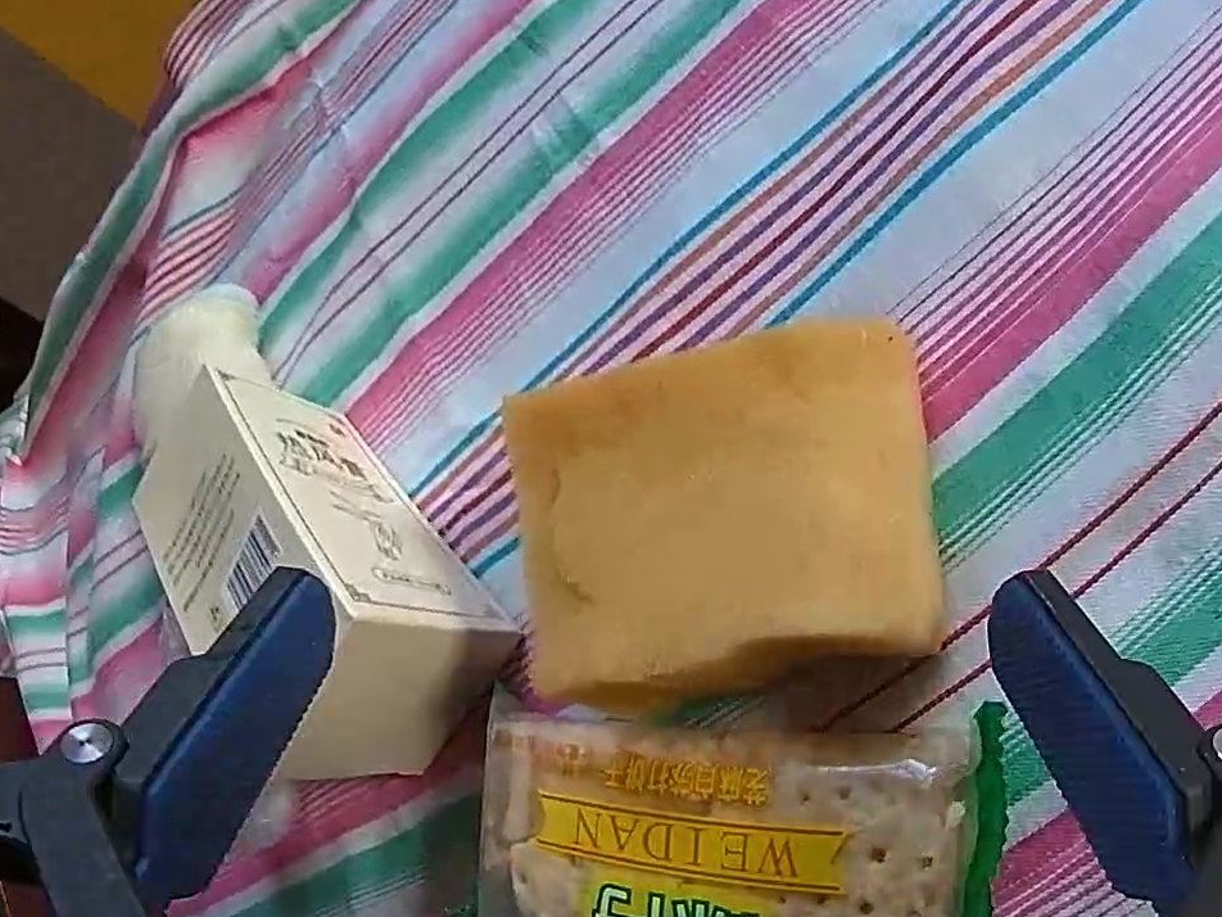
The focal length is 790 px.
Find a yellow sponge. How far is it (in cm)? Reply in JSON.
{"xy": [728, 510], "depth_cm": 11.8}
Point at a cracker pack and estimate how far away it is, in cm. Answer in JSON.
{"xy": [728, 857], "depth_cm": 10.8}
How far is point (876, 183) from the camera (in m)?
0.156
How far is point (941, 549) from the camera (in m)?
0.128
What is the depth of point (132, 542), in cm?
26.0
